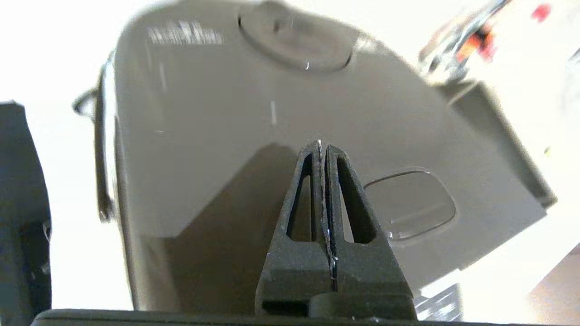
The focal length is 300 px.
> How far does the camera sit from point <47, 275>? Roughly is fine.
28 cm or so.
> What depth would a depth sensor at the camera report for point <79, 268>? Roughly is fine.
Depth: 29 cm.
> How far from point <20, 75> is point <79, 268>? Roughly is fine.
Around 23 cm, point to point.
